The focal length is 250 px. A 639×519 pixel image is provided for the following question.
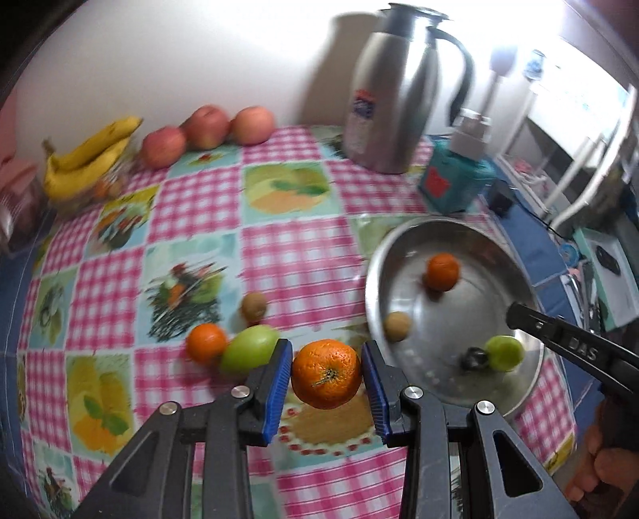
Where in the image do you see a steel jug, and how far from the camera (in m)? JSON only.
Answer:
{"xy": [393, 92], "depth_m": 0.235}

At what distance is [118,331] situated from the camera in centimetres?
18.6

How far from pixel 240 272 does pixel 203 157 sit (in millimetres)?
240

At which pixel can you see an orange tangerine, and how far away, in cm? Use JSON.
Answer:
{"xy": [326, 373], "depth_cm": 10.1}

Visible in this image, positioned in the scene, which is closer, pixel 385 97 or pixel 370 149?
pixel 385 97

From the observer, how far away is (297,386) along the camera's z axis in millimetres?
104

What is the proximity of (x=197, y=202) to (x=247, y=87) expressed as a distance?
236mm

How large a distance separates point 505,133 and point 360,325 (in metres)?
0.696

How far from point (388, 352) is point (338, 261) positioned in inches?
4.33

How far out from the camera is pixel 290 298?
22.9 cm

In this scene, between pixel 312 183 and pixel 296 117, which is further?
pixel 296 117

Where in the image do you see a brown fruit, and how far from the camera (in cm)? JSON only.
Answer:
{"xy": [254, 306], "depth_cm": 19.7}

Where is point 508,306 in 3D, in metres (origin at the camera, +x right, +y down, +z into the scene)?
(0.235, 0.032, 0.247)

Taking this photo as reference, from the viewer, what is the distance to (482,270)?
269 mm

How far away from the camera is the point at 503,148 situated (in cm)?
46.8

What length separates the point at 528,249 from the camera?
1.031 ft

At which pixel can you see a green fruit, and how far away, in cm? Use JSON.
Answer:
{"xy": [250, 353], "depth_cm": 16.7}

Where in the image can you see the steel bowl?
(531,375)

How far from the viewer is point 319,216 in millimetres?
280

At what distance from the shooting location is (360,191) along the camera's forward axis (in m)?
0.311

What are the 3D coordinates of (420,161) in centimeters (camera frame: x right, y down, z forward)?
(17.6, -21.8, 38.2)

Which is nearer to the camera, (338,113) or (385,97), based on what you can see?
(385,97)

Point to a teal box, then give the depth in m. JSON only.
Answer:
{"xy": [455, 179], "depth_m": 0.263}
